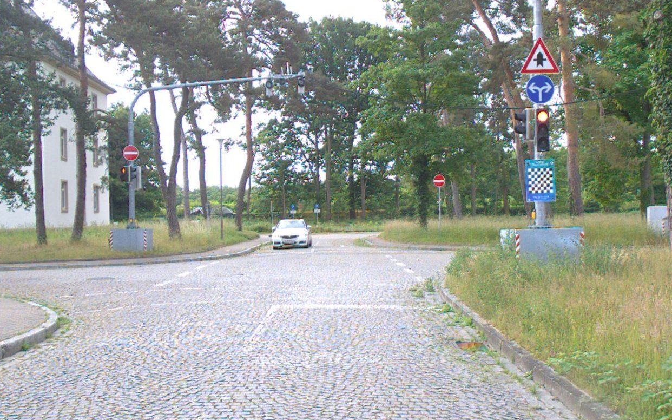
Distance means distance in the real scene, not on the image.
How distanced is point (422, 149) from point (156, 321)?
108 ft

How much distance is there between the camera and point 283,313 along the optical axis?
13.8m

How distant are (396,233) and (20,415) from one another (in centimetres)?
4667

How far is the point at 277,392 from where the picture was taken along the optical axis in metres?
7.64

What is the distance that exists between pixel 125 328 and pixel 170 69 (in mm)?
25638

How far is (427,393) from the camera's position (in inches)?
301

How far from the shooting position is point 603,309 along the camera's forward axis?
9907 millimetres

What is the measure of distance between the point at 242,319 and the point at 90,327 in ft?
8.23

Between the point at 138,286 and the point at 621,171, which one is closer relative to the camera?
the point at 138,286

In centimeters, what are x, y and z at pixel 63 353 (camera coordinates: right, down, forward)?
(-336, 168, 1080)

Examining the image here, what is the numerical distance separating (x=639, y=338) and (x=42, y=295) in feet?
51.1

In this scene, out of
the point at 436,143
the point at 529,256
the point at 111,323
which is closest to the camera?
the point at 111,323

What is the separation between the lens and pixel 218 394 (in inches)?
295

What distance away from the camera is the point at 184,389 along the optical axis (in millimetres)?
7764

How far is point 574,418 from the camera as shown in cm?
705

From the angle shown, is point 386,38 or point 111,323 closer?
point 111,323

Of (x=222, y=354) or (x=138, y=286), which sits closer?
(x=222, y=354)

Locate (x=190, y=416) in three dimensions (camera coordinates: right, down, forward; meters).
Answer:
(-1.13, 1.53, 6.81)

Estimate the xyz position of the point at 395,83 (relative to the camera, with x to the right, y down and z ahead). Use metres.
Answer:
(3.19, -6.45, 46.80)

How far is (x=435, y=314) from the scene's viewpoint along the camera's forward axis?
14008 mm

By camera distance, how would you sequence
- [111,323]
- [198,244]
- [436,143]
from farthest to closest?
[436,143] → [198,244] → [111,323]

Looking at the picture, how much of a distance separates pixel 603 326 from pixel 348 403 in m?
3.29

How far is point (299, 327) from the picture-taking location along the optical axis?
12.2m
